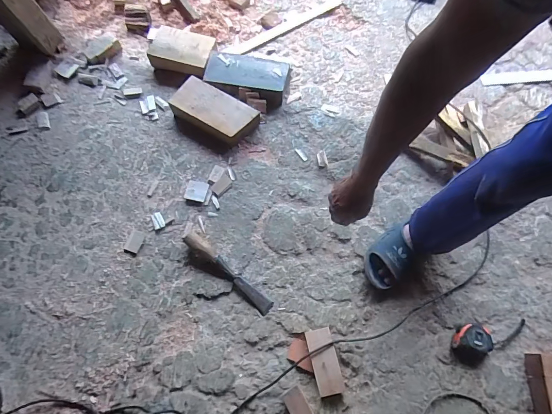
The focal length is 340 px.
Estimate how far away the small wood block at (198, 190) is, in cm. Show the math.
Endpoints: (185, 189), (208, 193)
Physical span: about 6.6 cm
Span in the image = sqrt((208 - 185)^2 + (193 - 189)^2) = 23 px
Depth = focal length * physical span / span in the image = 340 * 6.6 / 23 = 97.6 cm
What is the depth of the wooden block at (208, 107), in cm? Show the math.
Endpoints: (176, 91), (251, 133)
Physical span: about 25.7 cm
Span in the image = sqrt((251 - 176)^2 + (133 - 91)^2) = 86 px
Depth = focal length * physical span / span in the image = 340 * 25.7 / 86 = 101.6 cm
